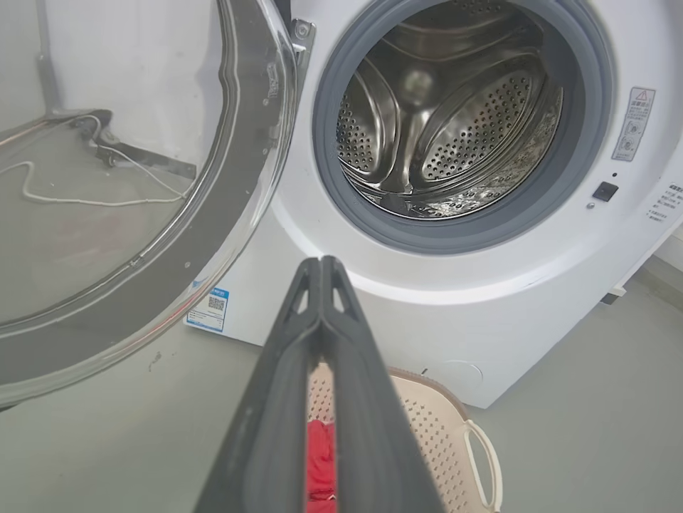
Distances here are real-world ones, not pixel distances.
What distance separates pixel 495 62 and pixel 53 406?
977mm

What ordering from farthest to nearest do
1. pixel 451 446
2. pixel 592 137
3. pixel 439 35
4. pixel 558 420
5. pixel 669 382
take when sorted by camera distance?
1. pixel 669 382
2. pixel 558 420
3. pixel 439 35
4. pixel 451 446
5. pixel 592 137

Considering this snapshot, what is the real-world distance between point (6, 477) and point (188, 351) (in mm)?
290

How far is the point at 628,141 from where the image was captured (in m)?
0.402

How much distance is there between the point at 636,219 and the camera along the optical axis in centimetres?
43.5

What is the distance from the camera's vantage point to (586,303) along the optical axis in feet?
1.703

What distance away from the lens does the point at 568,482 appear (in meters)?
0.660

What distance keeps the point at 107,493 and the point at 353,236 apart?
0.480m

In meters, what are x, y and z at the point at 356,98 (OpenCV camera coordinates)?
(0.031, -0.336, 0.735)

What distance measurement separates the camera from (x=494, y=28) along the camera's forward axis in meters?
0.639

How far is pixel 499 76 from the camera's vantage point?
705 mm

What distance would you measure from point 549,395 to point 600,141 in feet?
2.126

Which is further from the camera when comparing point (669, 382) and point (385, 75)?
point (669, 382)

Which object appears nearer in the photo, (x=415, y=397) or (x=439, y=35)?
(x=415, y=397)

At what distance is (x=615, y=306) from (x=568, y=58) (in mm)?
1218

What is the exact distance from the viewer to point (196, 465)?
0.503 m

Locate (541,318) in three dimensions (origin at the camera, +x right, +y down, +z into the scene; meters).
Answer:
(0.306, 0.095, 0.544)

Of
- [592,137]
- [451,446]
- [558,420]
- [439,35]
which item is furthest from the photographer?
[558,420]

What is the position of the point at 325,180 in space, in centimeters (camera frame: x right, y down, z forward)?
(-2.2, -10.2, 47.0)

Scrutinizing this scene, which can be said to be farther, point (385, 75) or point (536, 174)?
point (385, 75)

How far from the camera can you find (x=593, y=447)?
74.2cm

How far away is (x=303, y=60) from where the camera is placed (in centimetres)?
37.3

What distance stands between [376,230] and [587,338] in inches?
35.99
